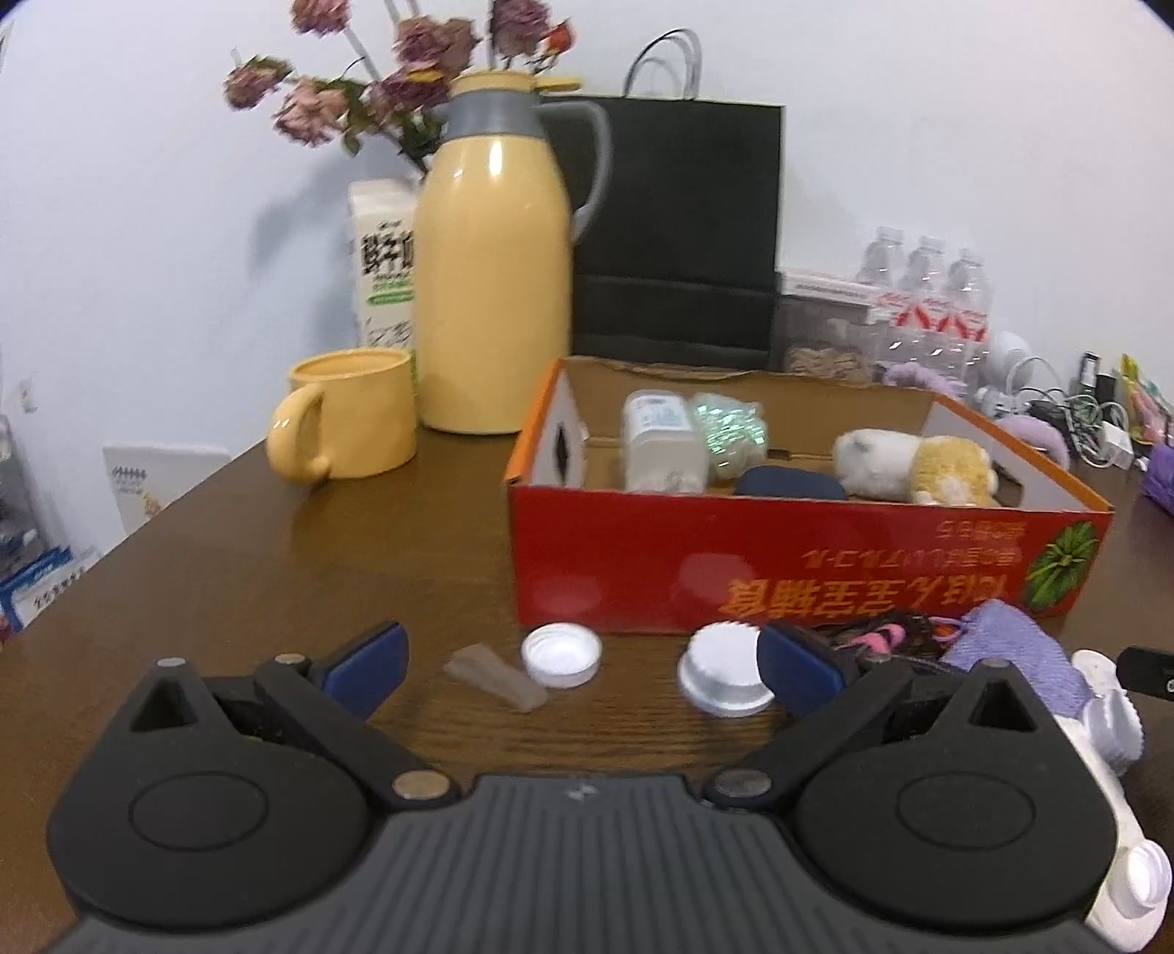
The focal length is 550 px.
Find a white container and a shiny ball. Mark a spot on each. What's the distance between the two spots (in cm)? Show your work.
White container: at (657, 441), depth ~ 28.0 cm
Shiny ball: at (727, 434), depth ~ 34.4 cm
Gap in the image plane ~ 5.5 cm
Depth gap = 34.4 - 28.0 = 6.4 cm
Straight-line distance = sqrt(gap in the image plane**2 + depth gap**2) = sqrt(5.5**2 + 6.4**2) = 8.4 cm
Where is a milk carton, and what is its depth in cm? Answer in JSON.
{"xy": [386, 265], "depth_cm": 48.6}
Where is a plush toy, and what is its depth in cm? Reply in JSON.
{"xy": [918, 459], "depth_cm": 31.1}
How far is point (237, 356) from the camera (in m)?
0.727
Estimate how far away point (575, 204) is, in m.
0.510
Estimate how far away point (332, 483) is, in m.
0.360
